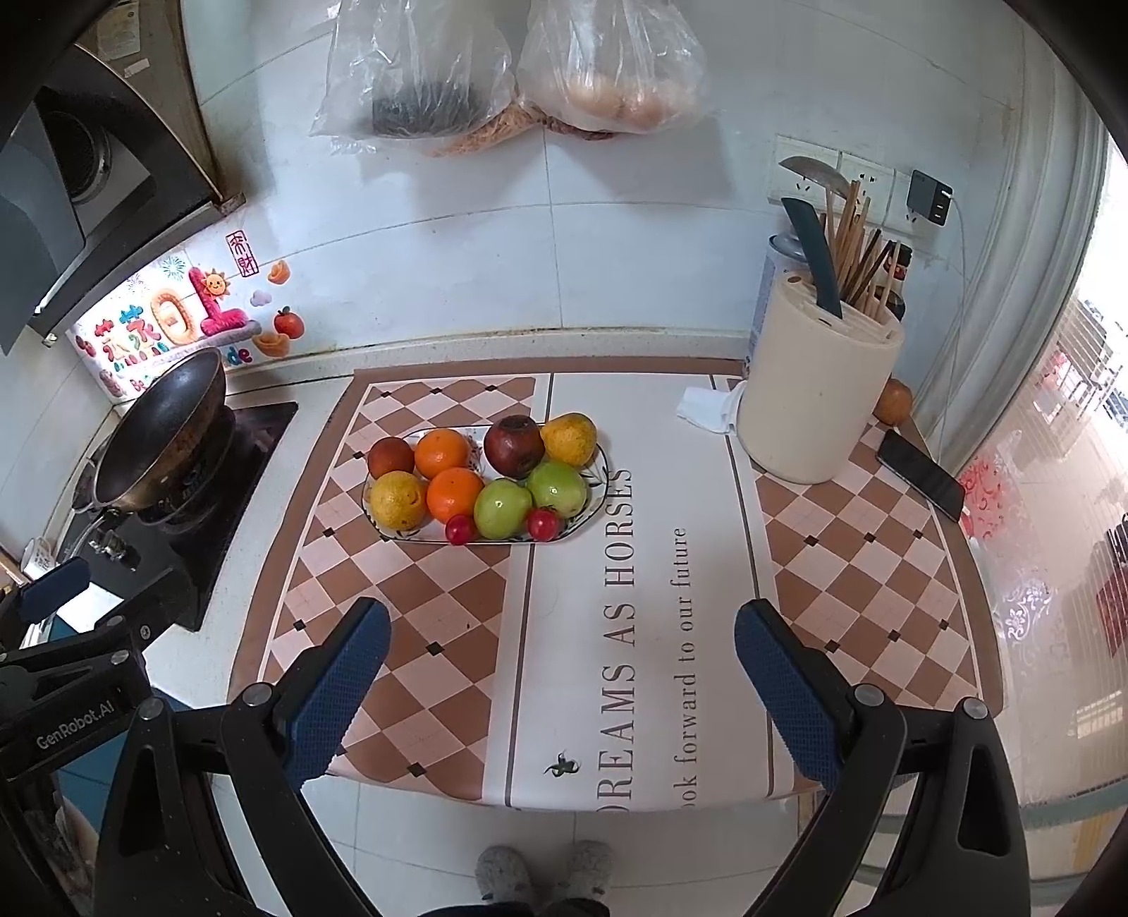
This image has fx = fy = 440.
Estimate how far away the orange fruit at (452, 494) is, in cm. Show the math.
Real size ≈ 5.9 cm
Opposite edges: (441, 522), (463, 468)
Size in pixels = √((463 - 441)² + (522 - 468)²) = 58 px
Depth = focal length × real size / size in pixels = 440 × 5.9 / 58 = 44.8 cm
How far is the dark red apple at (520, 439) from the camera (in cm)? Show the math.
Real size ≈ 6.4 cm
Opposite edges: (493, 467), (536, 424)
Size in pixels = √((536 - 493)² + (467 - 424)²) = 61 px
Depth = focal length × real size / size in pixels = 440 × 6.4 / 61 = 46.2 cm
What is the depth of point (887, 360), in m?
0.317
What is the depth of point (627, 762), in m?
0.303
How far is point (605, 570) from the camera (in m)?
0.418
